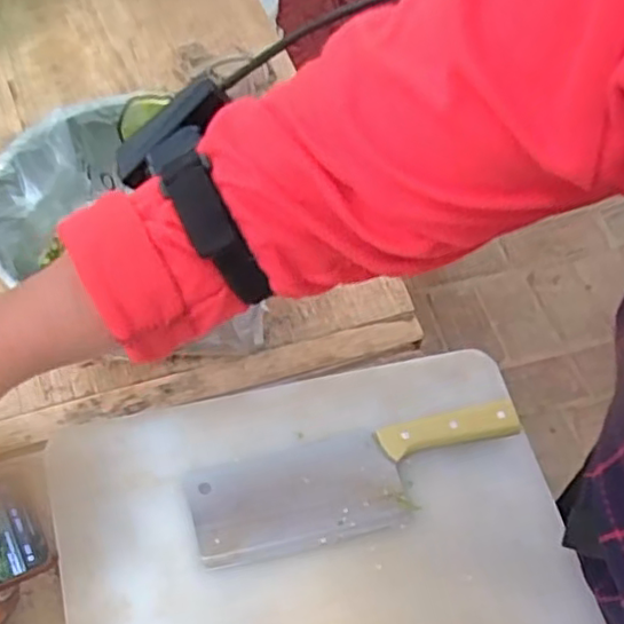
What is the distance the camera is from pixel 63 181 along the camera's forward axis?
0.652m

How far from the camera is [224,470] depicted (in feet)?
1.791

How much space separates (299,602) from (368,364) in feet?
0.748

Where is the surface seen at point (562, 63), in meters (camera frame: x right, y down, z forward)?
(0.072, -0.070, 0.235)

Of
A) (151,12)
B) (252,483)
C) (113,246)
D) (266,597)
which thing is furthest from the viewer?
(151,12)

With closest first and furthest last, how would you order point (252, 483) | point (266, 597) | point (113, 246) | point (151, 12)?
point (113, 246) → point (266, 597) → point (252, 483) → point (151, 12)

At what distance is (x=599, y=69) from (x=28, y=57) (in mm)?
814

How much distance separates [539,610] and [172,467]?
0.306 meters

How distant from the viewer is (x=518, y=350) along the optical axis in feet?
4.945

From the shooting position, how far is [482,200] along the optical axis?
0.965ft

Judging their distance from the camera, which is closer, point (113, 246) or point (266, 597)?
point (113, 246)

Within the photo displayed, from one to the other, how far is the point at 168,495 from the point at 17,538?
0.139m

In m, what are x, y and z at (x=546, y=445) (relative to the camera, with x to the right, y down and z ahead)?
(0.455, 0.275, 1.397)

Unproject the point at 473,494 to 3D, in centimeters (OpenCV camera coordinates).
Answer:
(12.9, 15.0, 55.9)

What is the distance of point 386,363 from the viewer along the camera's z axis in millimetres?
628

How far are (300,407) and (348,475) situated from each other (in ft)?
0.245

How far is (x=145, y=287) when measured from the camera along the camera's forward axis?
340 mm

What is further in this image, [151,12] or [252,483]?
[151,12]

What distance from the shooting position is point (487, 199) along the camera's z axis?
0.966ft

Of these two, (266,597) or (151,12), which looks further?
(151,12)

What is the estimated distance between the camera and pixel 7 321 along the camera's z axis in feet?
1.111

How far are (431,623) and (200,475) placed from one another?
21.1cm

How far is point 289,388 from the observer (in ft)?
1.954
